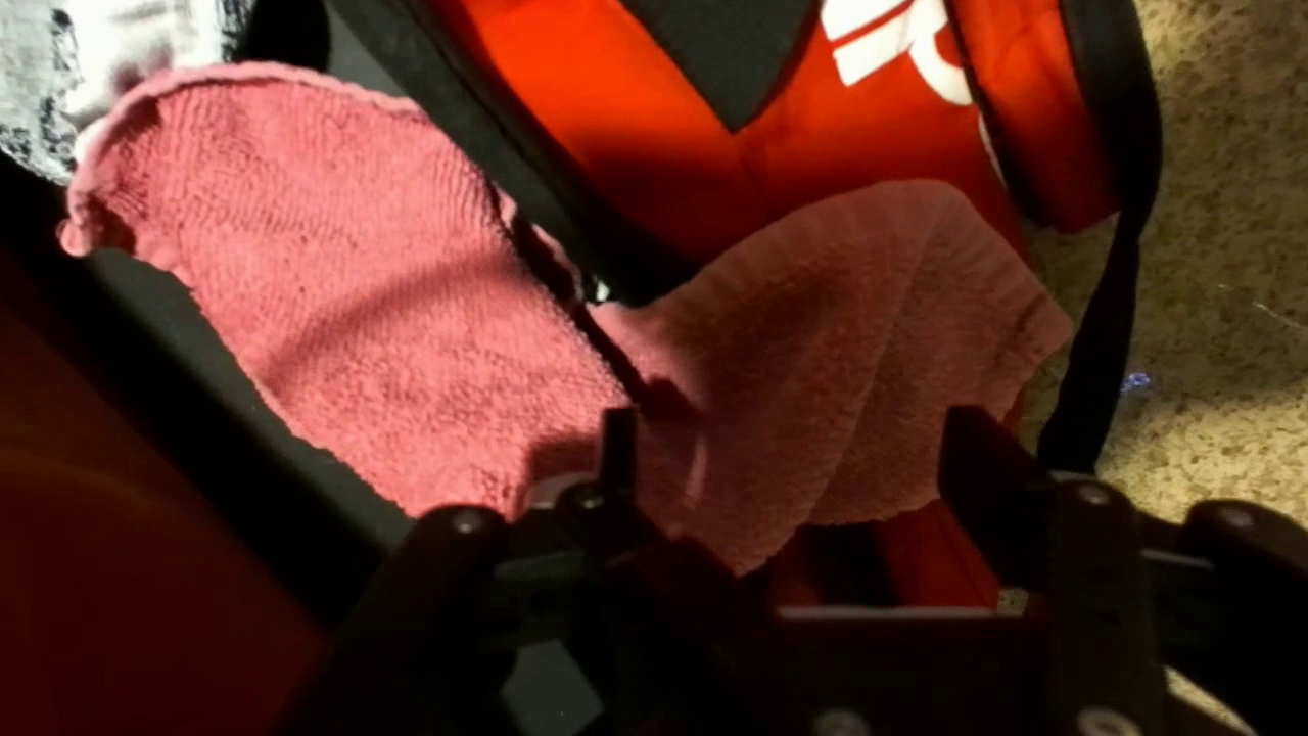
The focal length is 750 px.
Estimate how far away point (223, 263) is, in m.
0.19
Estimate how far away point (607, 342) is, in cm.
18.0
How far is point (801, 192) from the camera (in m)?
0.16
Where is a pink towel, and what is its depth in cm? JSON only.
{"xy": [377, 286], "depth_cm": 18.8}
